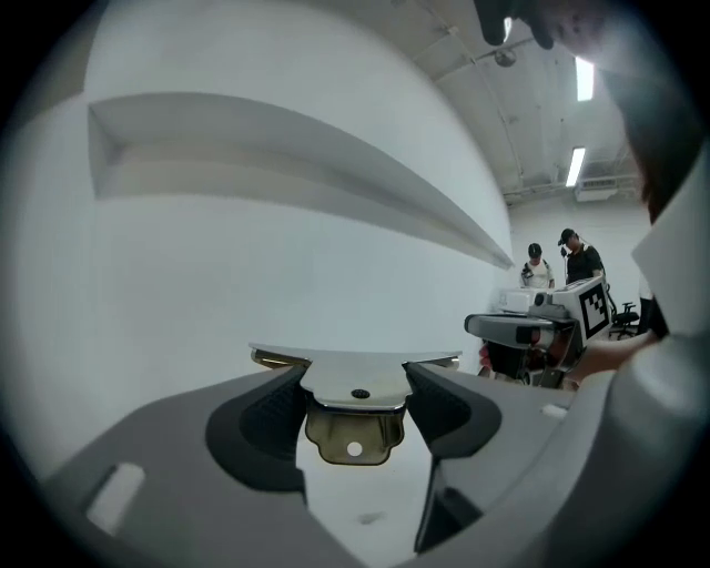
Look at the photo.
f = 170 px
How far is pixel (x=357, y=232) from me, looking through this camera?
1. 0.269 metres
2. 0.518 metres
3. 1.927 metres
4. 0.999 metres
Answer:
2
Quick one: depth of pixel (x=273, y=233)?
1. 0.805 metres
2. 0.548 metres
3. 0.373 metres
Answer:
3
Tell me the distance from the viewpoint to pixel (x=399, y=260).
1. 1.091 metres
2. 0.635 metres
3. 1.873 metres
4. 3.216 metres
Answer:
2
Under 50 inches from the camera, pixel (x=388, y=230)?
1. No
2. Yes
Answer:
2
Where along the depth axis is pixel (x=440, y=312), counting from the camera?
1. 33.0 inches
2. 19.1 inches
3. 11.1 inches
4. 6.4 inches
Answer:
1
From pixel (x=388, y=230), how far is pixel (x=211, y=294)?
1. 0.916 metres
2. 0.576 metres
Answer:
2
